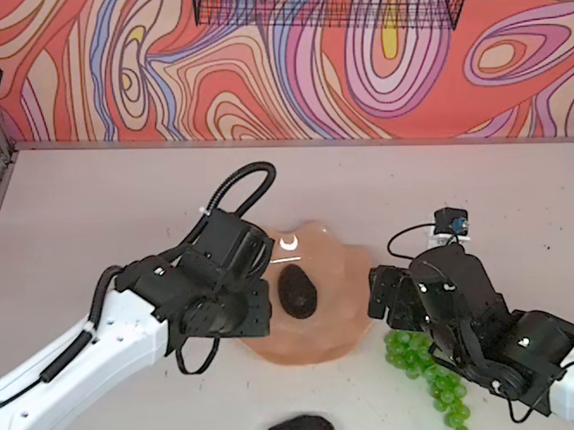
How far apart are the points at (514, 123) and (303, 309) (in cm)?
61.9
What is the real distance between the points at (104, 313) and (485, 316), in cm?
35.2
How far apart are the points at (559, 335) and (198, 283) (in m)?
0.332
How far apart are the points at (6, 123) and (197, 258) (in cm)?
77.2
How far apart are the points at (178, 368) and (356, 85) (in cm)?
70.4
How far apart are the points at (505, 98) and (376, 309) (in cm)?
64.7
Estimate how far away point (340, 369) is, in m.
0.937
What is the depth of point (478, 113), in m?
1.241
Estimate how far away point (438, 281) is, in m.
0.599
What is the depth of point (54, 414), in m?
0.472
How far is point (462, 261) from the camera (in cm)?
60.3
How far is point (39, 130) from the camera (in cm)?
124.6
